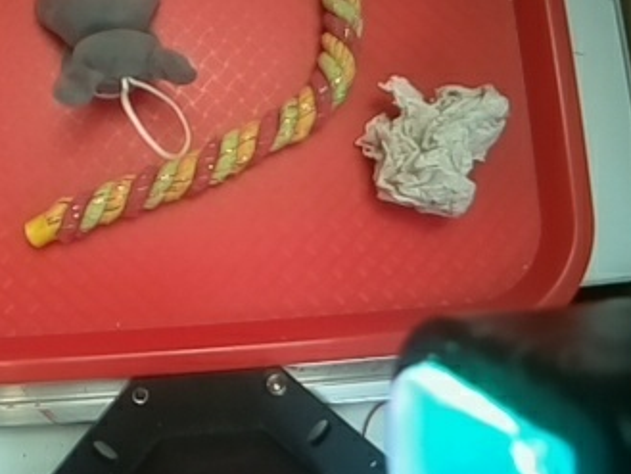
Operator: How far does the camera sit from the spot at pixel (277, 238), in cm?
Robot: 29.5 cm
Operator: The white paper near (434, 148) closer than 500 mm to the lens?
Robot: yep
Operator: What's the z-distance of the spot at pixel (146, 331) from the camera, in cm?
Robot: 28.0 cm
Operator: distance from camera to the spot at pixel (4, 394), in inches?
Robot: 10.4 in
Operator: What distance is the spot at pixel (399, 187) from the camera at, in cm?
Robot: 28.3 cm
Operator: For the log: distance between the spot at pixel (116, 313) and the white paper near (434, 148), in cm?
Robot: 15.6 cm
